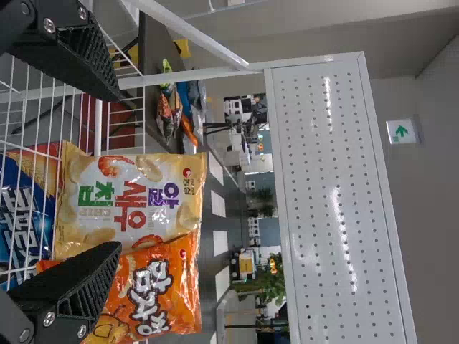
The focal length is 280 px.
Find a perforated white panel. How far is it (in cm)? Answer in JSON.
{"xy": [337, 201], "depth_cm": 47.9}
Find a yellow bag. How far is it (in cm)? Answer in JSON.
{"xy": [130, 197], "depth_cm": 45.5}
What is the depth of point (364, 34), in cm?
189.9
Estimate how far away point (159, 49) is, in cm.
155.9
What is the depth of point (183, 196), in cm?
49.3
